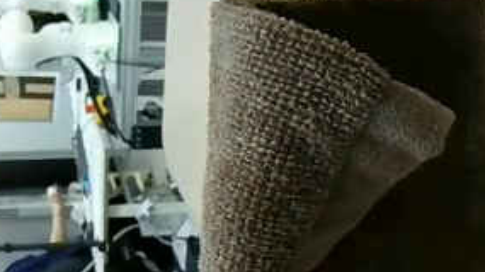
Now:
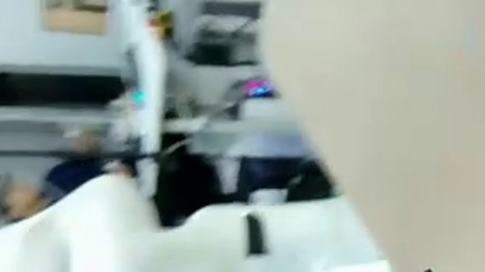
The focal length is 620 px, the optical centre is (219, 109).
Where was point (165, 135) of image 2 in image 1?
[112, 221]
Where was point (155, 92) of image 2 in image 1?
[99, 178]
